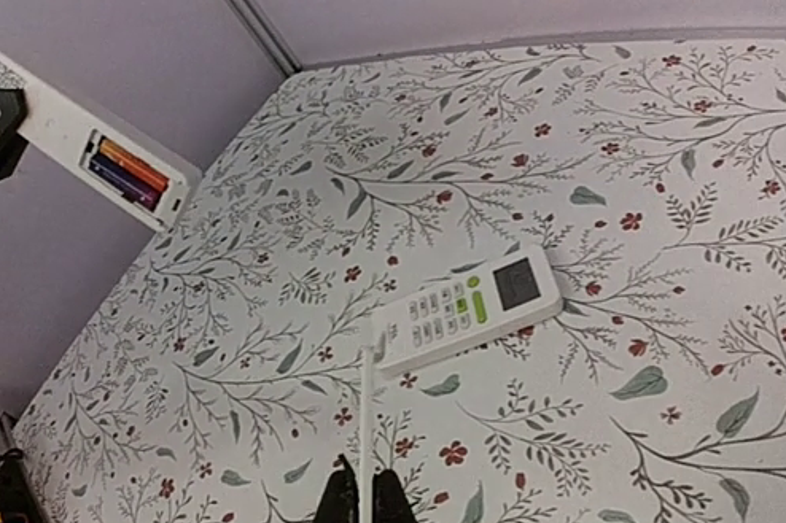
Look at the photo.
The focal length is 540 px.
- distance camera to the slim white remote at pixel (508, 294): 13.8 inches
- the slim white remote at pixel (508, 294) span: 5.1 inches
